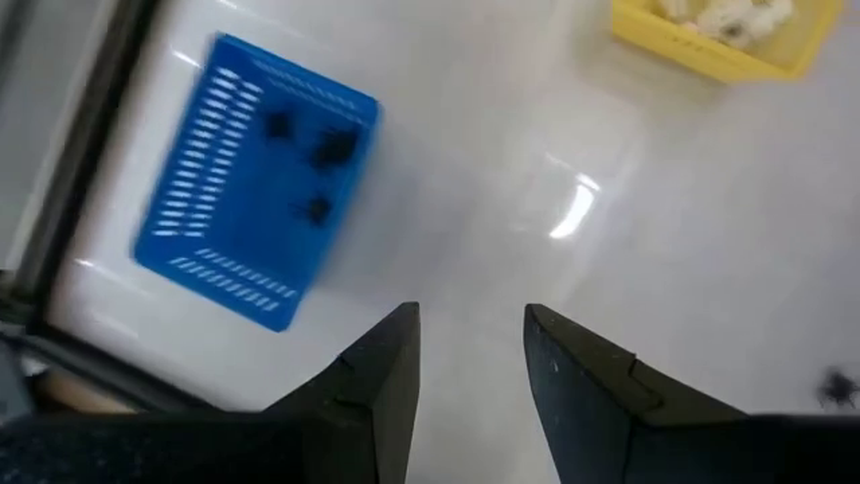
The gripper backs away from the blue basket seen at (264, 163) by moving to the right.
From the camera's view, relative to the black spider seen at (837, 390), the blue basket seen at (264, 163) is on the left.
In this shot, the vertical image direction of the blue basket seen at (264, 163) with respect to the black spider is up.
